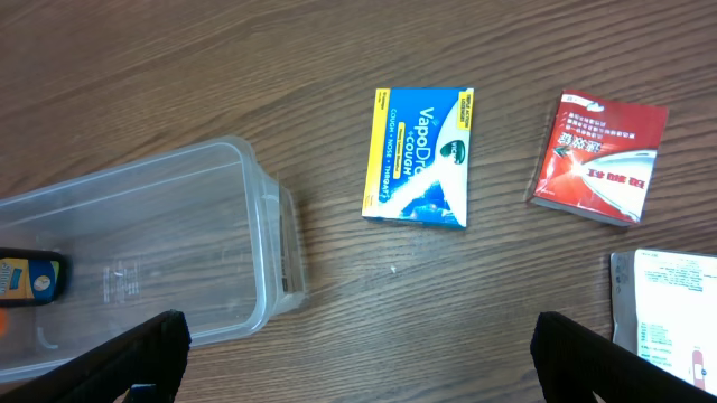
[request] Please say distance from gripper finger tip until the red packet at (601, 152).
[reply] My estimate: 25.0 centimeters.
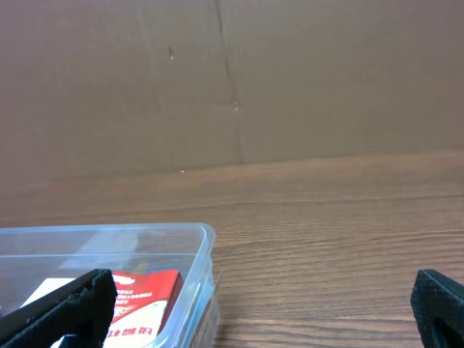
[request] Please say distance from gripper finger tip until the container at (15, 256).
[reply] My estimate: 36.7 centimeters.
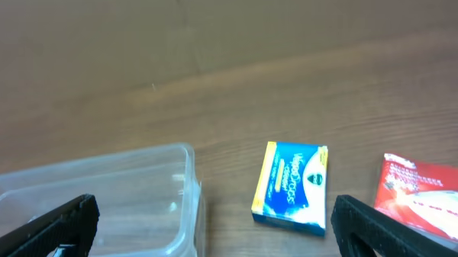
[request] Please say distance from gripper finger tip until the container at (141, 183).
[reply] My estimate: 28.2 centimeters.
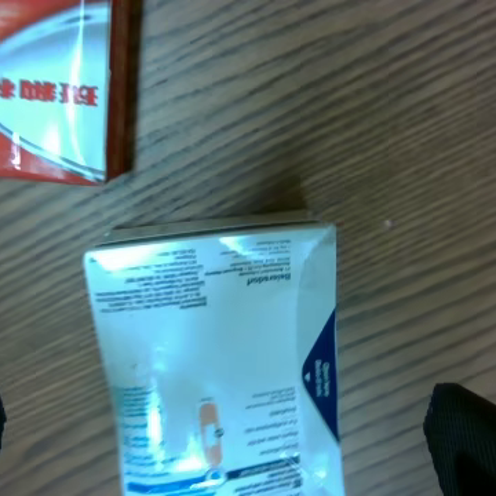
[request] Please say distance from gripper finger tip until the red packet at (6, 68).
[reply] My estimate: 11.5 centimeters.
